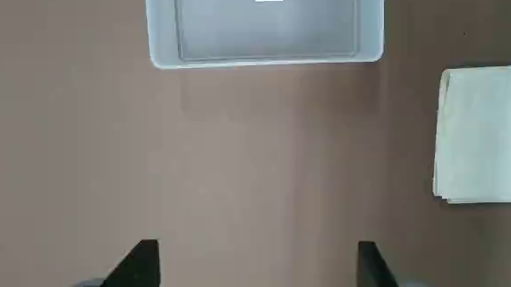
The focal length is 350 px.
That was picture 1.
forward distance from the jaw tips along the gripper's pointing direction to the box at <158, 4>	0.366 meters
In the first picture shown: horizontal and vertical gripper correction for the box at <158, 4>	left by 0.171 meters and up by 0.193 meters
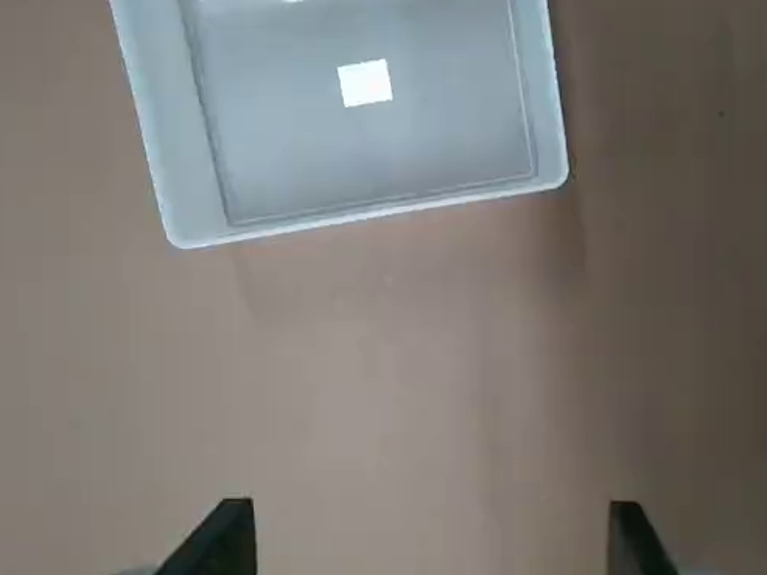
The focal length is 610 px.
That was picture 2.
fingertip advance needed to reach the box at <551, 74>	0.326 meters
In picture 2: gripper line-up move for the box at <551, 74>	right by 0.066 meters and up by 0.193 meters
